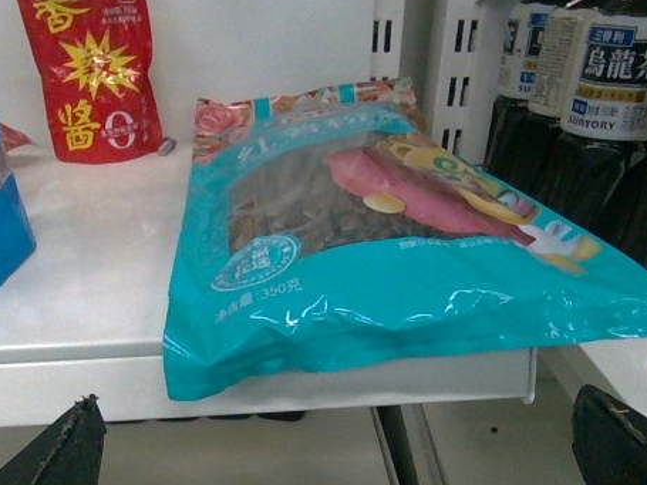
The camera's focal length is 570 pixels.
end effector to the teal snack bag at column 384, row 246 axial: 6 inches.
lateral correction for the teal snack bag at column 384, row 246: Right.
